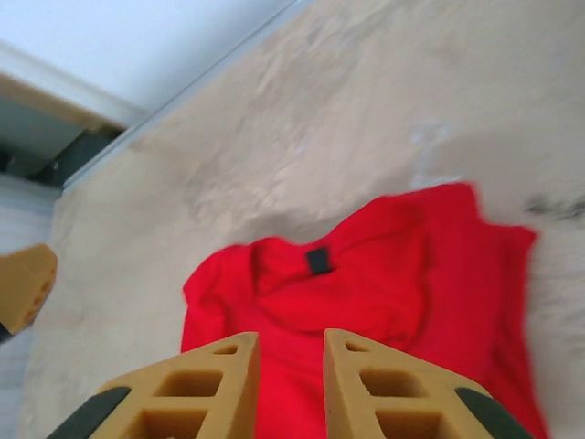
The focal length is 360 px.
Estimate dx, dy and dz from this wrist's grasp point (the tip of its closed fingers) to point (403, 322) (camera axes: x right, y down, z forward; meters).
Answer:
(0.055, 0.018, 0.084)

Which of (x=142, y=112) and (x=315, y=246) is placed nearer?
(x=315, y=246)

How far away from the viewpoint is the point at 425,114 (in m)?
0.252

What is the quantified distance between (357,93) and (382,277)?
17.1 centimetres

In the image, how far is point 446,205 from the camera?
0.184 m

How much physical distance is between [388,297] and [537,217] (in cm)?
9.5

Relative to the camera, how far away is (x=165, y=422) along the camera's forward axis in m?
0.060

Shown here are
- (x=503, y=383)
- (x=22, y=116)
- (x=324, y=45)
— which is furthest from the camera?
(x=22, y=116)

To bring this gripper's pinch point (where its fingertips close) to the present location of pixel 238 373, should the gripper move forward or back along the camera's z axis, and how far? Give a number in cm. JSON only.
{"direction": "back", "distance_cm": 2.4}

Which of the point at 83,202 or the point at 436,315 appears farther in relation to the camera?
the point at 83,202

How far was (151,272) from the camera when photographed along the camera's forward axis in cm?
43.5

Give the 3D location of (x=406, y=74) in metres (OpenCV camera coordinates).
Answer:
(0.088, -0.108, 0.271)

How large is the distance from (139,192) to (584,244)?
19.22 inches

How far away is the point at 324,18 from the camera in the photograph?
1.133 ft

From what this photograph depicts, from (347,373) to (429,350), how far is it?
0.370 feet

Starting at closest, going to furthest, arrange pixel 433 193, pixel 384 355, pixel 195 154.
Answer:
1. pixel 384 355
2. pixel 433 193
3. pixel 195 154

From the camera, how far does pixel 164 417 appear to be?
60 millimetres

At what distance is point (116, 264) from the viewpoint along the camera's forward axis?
0.498 m

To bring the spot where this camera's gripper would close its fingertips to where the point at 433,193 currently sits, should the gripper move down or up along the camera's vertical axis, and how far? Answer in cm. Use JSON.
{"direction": "up", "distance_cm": 4.6}

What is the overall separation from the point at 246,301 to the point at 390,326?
0.405 feet

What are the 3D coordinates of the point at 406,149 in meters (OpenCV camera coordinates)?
(0.083, -0.048, 0.256)

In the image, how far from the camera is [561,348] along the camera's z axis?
0.176m

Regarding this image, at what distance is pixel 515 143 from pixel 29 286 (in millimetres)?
333

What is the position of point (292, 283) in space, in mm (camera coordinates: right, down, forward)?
(2, 44, 241)

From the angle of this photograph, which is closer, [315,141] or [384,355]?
[384,355]

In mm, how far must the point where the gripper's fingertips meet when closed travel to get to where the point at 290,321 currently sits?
136

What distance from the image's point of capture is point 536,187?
0.654 ft
